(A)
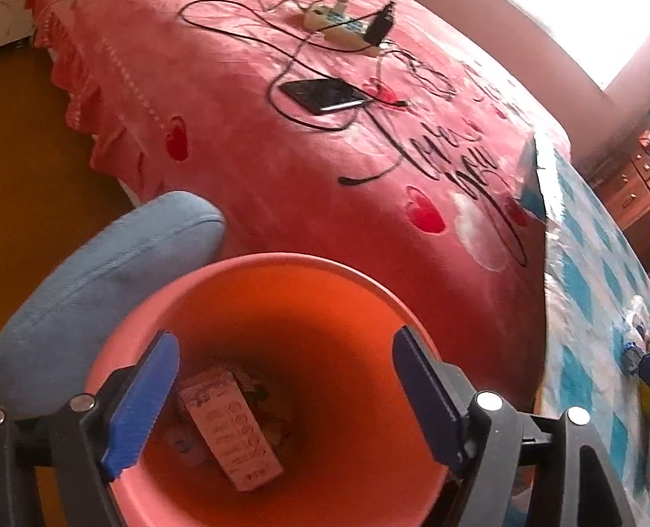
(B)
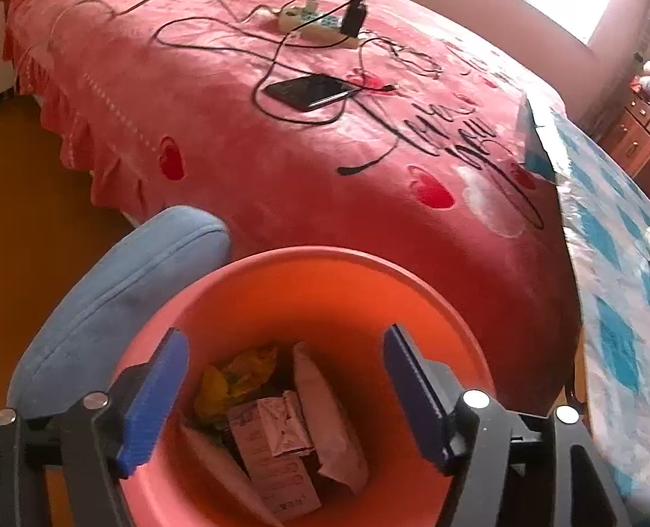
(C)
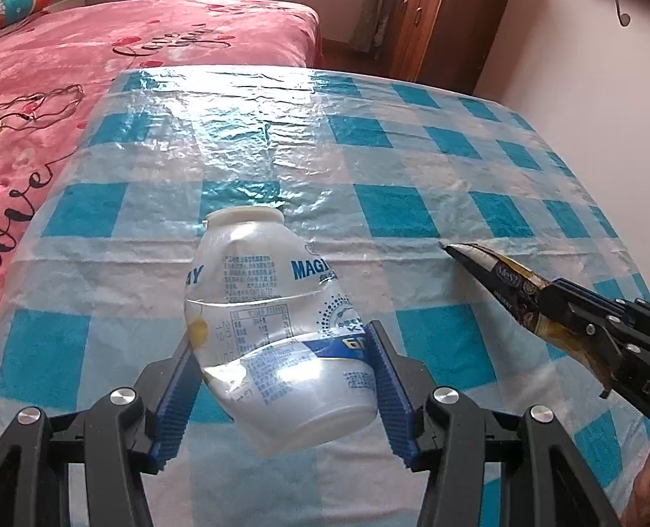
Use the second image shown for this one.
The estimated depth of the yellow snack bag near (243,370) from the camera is 28.1 cm.
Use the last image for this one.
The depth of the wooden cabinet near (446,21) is 114.0 cm.
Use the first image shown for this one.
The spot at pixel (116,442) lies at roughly 5.9 cm from the camera.
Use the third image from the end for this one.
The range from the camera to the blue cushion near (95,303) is 17.9 cm.
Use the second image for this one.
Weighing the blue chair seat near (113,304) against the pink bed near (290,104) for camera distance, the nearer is the blue chair seat.
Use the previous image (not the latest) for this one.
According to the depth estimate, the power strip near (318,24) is 53.4 cm from the camera.
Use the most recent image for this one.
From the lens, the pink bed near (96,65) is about 52.8 cm away.
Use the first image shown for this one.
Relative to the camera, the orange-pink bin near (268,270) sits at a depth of 20.7 cm.
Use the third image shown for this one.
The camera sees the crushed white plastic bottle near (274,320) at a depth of 10.7 cm.
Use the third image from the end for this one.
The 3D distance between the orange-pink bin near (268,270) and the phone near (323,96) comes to 28.8 cm.
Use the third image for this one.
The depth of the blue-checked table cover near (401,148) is 30.8 cm.
